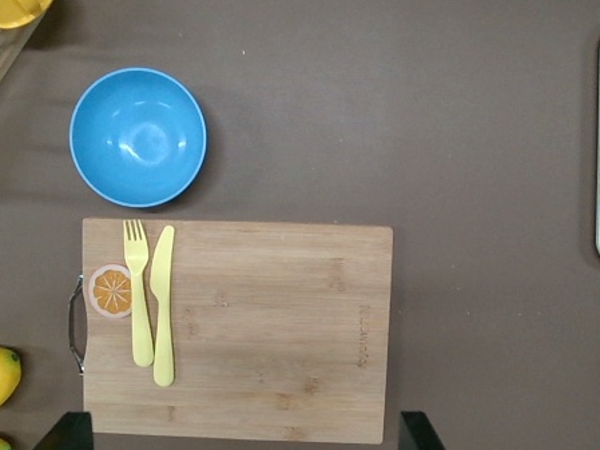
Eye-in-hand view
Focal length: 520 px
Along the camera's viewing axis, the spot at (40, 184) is 55.4 cm out.
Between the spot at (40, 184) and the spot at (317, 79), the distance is 32.2 cm.
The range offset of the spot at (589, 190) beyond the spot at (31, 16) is 9.7 cm.
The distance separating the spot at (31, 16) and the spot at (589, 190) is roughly 58.8 cm.
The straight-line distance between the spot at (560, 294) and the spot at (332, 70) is 34.6 cm.
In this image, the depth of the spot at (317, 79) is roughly 55.2 cm.
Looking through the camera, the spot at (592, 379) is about 57.7 cm away.
